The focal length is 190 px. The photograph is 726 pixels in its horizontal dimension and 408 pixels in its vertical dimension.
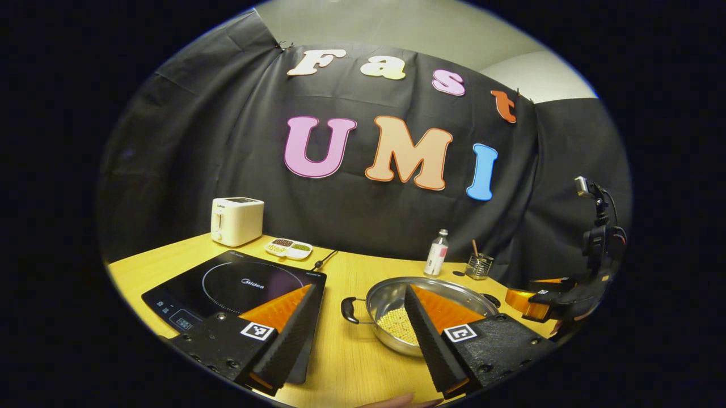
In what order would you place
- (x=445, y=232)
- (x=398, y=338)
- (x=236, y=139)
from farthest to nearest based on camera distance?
(x=236, y=139)
(x=445, y=232)
(x=398, y=338)

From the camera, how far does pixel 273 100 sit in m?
0.665

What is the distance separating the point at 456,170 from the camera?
0.690 metres

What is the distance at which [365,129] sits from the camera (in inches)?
26.94

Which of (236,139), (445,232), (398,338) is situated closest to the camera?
(398,338)

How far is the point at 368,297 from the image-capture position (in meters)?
0.277

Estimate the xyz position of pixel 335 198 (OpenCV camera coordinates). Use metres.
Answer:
(-0.113, -0.039, 0.727)

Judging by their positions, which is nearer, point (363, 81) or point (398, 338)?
point (398, 338)

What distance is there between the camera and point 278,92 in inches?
25.95

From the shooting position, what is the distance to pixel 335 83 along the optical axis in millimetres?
656

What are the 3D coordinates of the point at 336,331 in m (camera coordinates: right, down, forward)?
(-0.045, 0.240, 0.235)

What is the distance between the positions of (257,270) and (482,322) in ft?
1.307

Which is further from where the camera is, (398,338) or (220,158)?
(220,158)

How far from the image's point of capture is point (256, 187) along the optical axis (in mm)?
720

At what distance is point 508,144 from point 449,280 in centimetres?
80.0

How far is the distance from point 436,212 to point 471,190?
195 millimetres

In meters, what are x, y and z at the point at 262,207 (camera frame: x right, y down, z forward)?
(-0.404, 0.003, 0.650)

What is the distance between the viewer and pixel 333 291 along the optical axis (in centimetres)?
39.0

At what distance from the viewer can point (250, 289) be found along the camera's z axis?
0.801 ft

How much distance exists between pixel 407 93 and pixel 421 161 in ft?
1.264

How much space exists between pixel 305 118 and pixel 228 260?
0.693m

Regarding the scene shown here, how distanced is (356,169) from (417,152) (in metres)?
0.259
